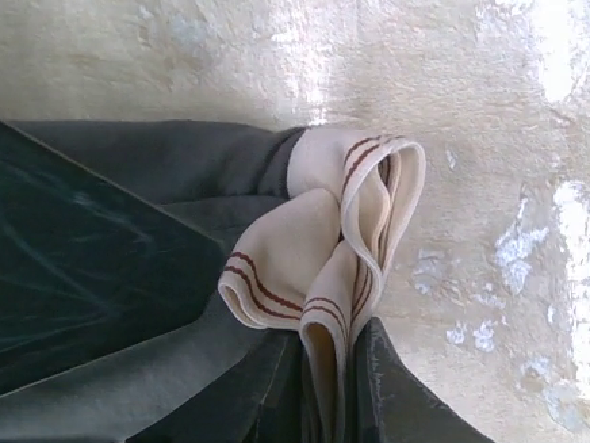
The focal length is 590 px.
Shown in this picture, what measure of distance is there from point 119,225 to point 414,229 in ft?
0.306

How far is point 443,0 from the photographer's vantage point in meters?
0.143

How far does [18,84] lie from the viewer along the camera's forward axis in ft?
0.533

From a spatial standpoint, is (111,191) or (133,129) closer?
(111,191)

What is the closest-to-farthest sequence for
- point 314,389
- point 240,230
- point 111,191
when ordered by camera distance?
1. point 111,191
2. point 314,389
3. point 240,230

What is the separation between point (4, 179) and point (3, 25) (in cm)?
10.4

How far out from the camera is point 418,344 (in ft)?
0.537

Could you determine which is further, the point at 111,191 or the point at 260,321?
the point at 260,321

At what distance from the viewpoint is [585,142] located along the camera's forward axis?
5.72 inches

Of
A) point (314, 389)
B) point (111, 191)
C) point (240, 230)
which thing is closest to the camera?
point (111, 191)

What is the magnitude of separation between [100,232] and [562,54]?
0.119 meters

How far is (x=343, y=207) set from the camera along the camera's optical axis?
130mm

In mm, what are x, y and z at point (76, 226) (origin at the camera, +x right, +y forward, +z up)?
(-28, 79, -1)

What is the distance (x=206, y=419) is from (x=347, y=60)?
99mm

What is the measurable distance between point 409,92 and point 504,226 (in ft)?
0.145

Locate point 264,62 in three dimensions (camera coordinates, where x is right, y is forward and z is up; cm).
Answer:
(-0.7, 15.2, 4.1)

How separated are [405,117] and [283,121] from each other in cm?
3.2

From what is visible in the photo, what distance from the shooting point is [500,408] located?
0.541 ft

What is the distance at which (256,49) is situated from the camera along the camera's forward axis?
0.152m

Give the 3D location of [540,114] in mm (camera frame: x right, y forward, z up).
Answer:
(64, 145, 28)

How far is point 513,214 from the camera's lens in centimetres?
15.2

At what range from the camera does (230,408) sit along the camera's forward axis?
0.087 m

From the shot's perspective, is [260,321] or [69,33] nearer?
[260,321]
